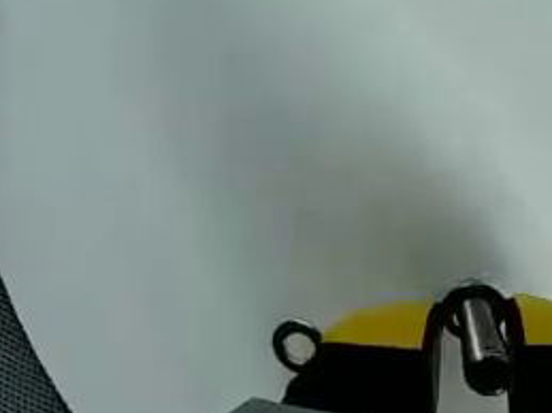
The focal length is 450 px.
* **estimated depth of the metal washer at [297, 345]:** 5.9 in
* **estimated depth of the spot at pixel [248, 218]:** 6.1 in
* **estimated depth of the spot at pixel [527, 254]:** 4.8 in
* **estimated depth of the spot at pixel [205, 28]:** 6.4 in
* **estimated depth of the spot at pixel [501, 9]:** 4.8 in
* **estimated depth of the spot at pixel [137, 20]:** 6.9 in
